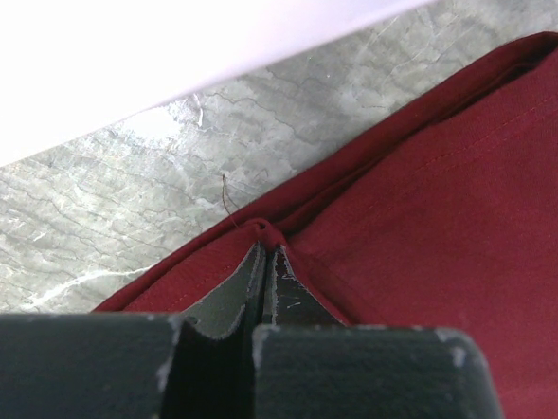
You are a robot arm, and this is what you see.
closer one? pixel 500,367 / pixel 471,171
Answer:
Pixel 471,171, by the look of it.
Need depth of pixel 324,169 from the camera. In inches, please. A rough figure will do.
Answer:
I'd estimate 6 in.
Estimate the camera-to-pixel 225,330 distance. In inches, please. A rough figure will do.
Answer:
Roughly 3 in from the viewpoint.
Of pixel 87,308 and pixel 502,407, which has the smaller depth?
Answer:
Pixel 87,308 is closest.
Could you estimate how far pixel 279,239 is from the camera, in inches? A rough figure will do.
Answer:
I'd estimate 6 in.
